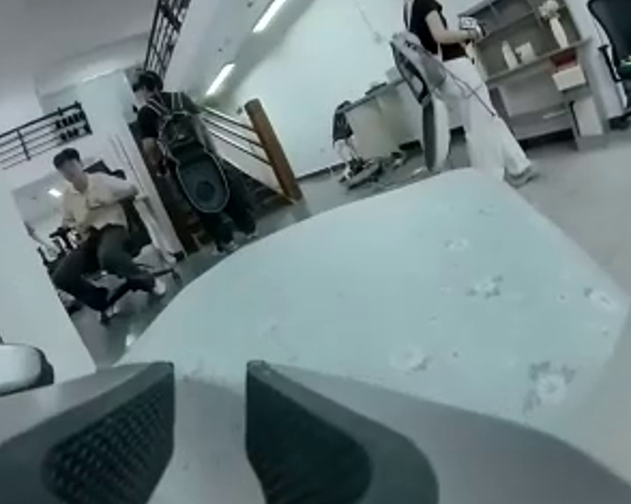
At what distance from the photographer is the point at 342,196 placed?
9.884 feet

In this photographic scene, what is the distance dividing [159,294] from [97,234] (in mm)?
613

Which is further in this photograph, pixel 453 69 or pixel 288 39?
pixel 288 39

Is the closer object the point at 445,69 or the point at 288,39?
the point at 445,69

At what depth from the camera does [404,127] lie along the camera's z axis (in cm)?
358.0

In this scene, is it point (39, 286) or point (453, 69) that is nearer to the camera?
point (39, 286)

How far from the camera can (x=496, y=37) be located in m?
2.399

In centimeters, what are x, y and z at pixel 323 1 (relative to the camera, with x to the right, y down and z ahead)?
(27.6, -303.2, 338.6)

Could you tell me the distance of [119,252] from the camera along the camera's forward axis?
1774mm

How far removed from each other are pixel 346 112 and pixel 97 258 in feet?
10.022

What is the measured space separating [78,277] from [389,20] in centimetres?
379.8

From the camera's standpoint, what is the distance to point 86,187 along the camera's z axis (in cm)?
181.7

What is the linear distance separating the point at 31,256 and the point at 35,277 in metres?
0.092

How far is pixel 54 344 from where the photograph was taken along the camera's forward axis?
975 mm

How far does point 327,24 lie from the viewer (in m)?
3.569

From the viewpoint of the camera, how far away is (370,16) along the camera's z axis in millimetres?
3148

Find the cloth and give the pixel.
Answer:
(415, 286)

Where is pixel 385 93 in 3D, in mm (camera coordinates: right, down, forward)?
(819, -1667, 3353)
